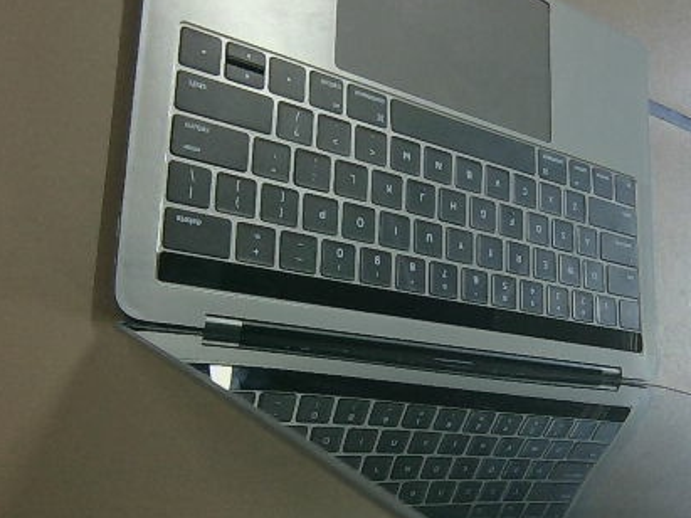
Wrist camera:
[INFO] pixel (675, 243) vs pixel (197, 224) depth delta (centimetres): 17.1
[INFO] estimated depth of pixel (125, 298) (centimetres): 28.9
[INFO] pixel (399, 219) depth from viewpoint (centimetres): 35.8
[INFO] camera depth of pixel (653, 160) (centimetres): 48.4
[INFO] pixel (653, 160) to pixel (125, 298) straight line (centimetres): 34.4
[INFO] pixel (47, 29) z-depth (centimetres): 30.3
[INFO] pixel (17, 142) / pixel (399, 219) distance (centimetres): 15.6
